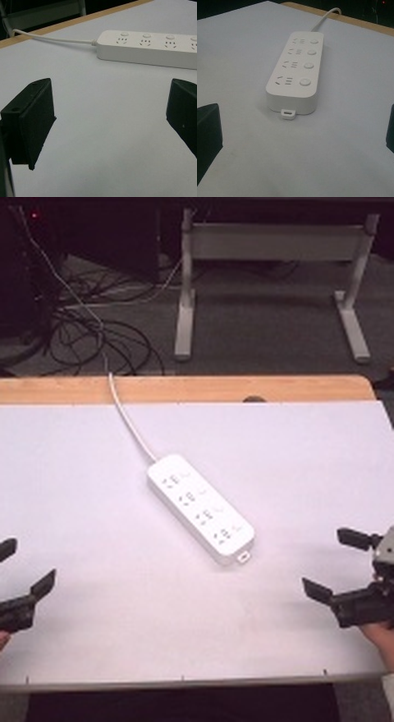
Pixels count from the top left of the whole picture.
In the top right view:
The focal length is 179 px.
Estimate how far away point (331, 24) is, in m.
0.477
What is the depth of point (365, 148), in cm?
19.9
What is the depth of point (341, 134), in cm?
21.4
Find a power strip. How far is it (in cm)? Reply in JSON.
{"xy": [295, 74], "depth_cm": 25.5}
